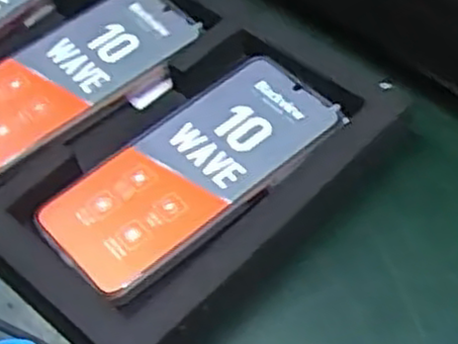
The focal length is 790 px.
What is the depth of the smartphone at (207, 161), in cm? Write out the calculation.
Edge pixels: (68, 263), (304, 85)
Actual span across the line of sight ≈ 16.7 cm
Span in pixels = √((304 − 68)² + (263 − 85)²) = 296 px
Distance from the camera = focal length × actual span / span in pixels = 790 × 16.7 / 296 = 44.6 cm
